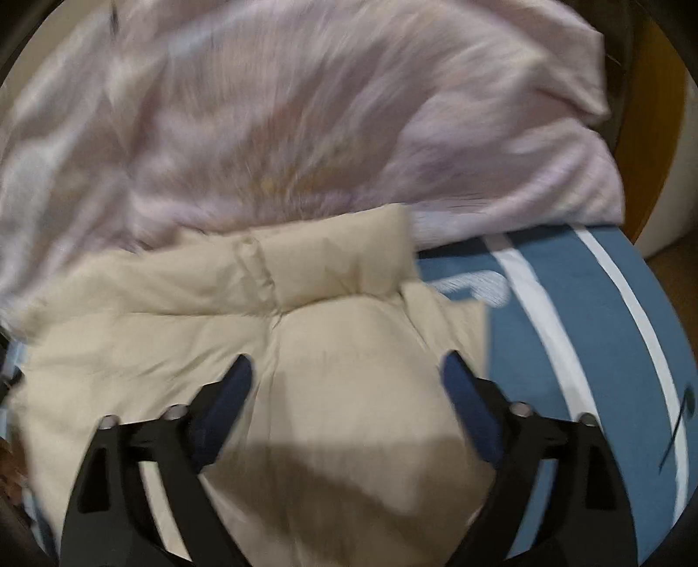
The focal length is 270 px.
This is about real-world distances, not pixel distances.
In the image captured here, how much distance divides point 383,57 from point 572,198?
0.683 feet

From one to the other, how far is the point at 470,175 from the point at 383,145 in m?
0.06

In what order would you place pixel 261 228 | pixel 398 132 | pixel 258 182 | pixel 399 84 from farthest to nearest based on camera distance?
pixel 261 228 > pixel 258 182 > pixel 398 132 > pixel 399 84

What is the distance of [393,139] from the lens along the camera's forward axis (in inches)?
6.00

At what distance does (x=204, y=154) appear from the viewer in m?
0.15

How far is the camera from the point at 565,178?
6.34 inches

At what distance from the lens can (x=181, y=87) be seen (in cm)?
12.0

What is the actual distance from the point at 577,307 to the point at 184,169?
1.083ft

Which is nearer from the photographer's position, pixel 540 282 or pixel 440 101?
pixel 440 101

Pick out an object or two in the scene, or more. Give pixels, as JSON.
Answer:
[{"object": "blue cover", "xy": [588, 327]}]

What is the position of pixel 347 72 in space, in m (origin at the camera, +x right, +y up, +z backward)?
(0.000, 0.123, -0.121)

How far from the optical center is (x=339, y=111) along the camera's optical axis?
139 millimetres

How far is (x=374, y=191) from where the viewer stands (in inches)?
7.10

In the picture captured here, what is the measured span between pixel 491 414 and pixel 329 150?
16.5 centimetres

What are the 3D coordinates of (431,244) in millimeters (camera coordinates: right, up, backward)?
(64, 30, -199)

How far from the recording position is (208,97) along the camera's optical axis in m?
0.13

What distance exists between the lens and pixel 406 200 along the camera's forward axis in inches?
7.20

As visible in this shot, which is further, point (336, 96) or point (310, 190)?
point (310, 190)
